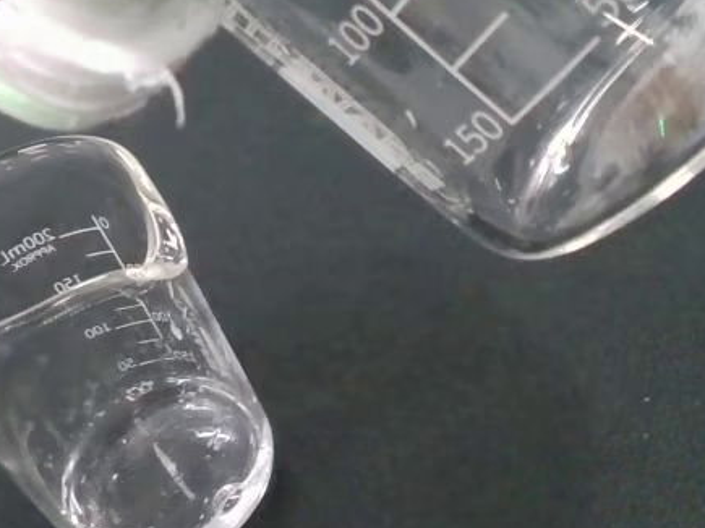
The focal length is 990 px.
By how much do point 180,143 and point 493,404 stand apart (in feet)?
0.631

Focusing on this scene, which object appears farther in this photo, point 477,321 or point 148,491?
point 477,321

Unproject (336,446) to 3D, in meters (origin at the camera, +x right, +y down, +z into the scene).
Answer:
(-0.004, 0.051, 0.273)

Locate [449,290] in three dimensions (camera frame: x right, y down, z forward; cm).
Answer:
(3.0, 0.8, 30.6)

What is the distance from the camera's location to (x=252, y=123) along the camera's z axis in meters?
0.401

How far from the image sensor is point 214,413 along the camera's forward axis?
0.254m

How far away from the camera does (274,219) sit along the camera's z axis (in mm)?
352

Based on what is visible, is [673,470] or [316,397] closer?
[673,470]

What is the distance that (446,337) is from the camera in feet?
0.958

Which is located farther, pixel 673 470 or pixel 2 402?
pixel 673 470

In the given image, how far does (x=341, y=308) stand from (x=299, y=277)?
23 mm

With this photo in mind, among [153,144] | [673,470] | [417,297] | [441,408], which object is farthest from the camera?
[153,144]

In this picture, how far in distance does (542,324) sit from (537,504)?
0.060m

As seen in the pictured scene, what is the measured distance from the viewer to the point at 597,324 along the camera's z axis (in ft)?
0.925

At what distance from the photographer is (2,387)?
0.677ft

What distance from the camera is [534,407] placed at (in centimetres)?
26.7

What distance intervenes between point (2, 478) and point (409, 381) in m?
0.128

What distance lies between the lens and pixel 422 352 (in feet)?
0.953

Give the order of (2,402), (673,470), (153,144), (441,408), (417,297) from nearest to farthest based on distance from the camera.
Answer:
1. (2,402)
2. (673,470)
3. (441,408)
4. (417,297)
5. (153,144)

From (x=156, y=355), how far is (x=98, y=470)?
35mm

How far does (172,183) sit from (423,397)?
0.155 meters

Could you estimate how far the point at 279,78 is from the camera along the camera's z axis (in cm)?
41.9

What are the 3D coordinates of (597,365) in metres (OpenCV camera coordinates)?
(0.066, 0.028, 0.272)
